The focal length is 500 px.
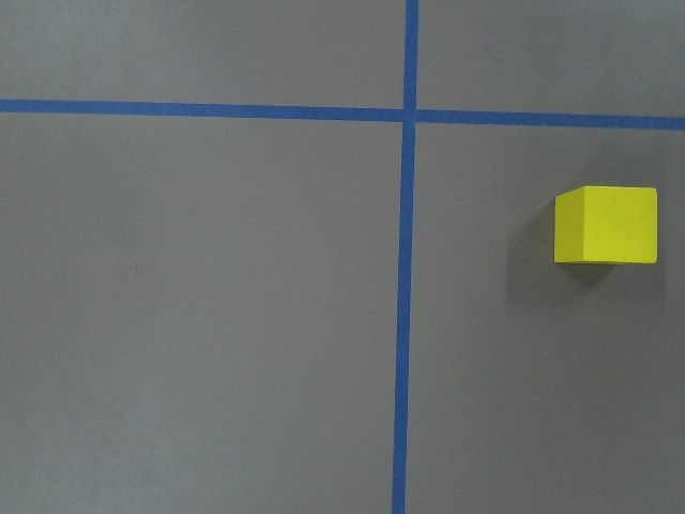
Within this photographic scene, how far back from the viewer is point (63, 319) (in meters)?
0.378

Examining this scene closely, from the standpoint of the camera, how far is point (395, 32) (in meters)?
0.382

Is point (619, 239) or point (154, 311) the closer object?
point (619, 239)

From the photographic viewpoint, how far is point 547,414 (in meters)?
0.378

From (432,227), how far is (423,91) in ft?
0.344

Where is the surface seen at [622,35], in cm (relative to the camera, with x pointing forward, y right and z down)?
(38.1, 21.6, -17.2)

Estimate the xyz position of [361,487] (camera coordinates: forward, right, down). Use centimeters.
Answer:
(37.8, 1.4, 17.4)

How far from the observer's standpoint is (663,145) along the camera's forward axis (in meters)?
0.380

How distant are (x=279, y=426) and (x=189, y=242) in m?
0.156

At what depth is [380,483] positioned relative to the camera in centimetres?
37.8

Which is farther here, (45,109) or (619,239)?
(45,109)

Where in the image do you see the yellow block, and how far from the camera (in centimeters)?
(606, 224), 33.0 centimeters

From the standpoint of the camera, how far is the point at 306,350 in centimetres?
37.9

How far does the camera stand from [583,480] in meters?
0.378

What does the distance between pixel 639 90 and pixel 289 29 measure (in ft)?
0.897

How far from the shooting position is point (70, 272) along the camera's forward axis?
379mm

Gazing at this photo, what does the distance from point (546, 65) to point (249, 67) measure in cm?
22.8
